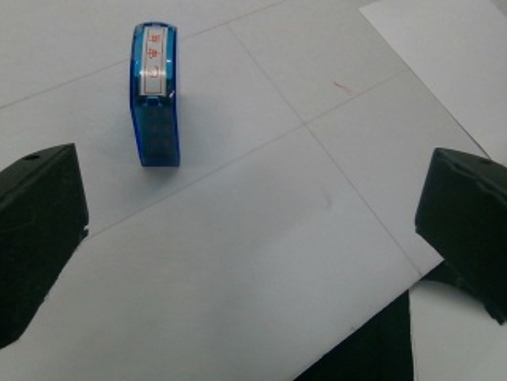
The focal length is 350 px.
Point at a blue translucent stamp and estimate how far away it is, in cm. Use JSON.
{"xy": [154, 37], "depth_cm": 14.9}
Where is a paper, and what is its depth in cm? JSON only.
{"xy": [476, 62], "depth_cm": 24.7}
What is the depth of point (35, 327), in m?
0.15
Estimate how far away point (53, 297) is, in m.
0.16
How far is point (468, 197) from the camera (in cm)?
7.4
